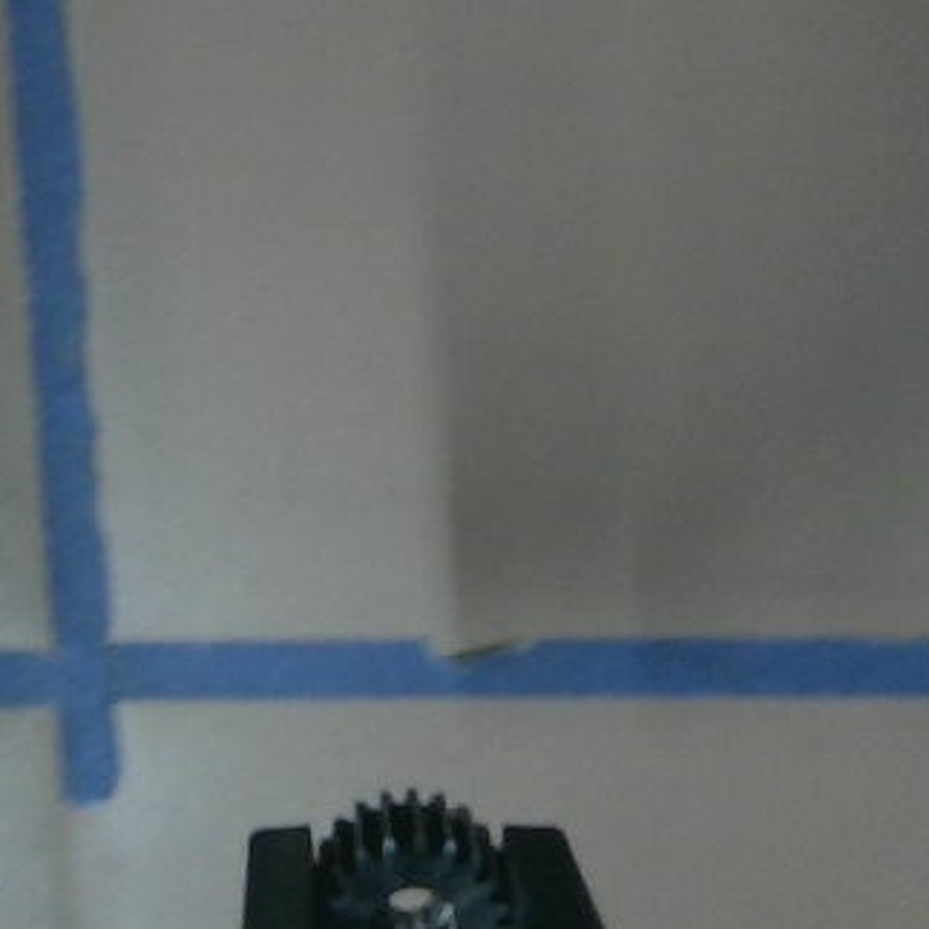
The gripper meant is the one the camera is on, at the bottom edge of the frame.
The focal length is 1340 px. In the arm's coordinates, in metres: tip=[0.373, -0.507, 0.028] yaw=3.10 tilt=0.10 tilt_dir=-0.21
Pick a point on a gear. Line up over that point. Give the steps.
Gear: at (412, 927)
Going straight down, the gripper lands at: (406, 913)
Offset right in the image: about 0.001 m
Offset up in the image: about 0.005 m
Image right, in the arm's axes = (cos(yaw), sin(yaw)) = (cos(3.10), sin(3.10)) = (-0.999, 0.042)
Image up, in the arm's axes = (-sin(yaw), cos(yaw)) = (-0.042, -0.999)
Move = offset right * image right + offset up * image up = 0.001 * (-0.999, 0.042) + 0.005 * (-0.042, -0.999) = (-0.001, -0.005) m
New position = tip + move = (0.373, -0.507) + (-0.001, -0.005) = (0.372, -0.512) m
Length of the move = sqrt((-0.001)^2 + (-0.005)^2) = 0.005 m
Lined up before moving (within 0.02 m)? 0.005 < 0.02, so yes
